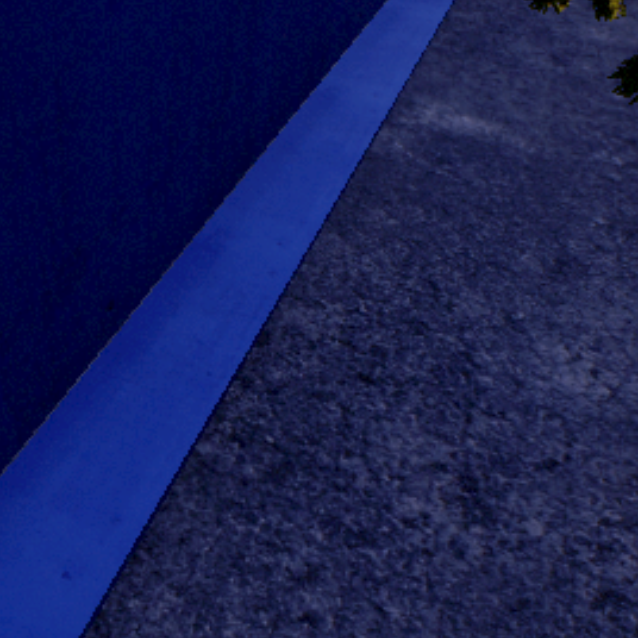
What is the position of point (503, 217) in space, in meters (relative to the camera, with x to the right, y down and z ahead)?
(0.92, -0.49, 4.27)

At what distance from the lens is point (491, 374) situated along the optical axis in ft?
10.5

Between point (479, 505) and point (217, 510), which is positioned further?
point (479, 505)

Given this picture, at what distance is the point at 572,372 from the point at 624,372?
8.9 inches

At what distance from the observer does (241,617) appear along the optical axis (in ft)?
6.85

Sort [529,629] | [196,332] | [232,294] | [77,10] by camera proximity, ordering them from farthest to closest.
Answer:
[232,294], [196,332], [529,629], [77,10]

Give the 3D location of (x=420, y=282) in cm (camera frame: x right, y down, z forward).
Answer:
(44, -14, 365)

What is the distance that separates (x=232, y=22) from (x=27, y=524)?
2.20 meters

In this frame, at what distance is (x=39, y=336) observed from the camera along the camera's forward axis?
2.29m

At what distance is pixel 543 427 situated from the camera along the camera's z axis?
9.79ft

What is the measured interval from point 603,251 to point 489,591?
2302 millimetres

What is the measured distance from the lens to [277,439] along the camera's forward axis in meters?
2.69

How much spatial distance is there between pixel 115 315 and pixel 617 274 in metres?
2.45

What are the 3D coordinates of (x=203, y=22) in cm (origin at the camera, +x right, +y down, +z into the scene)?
(-45, -109, 296)

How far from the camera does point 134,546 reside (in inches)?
85.7

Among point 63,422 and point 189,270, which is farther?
point 189,270

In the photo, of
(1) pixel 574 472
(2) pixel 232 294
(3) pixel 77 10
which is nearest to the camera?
(3) pixel 77 10

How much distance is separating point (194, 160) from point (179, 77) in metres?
0.45

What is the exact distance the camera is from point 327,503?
249 cm

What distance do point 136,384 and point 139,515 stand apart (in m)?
0.61

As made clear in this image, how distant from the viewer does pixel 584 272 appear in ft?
12.9

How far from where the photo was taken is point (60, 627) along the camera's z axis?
6.24 feet

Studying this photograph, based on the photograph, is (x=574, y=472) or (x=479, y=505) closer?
(x=479, y=505)
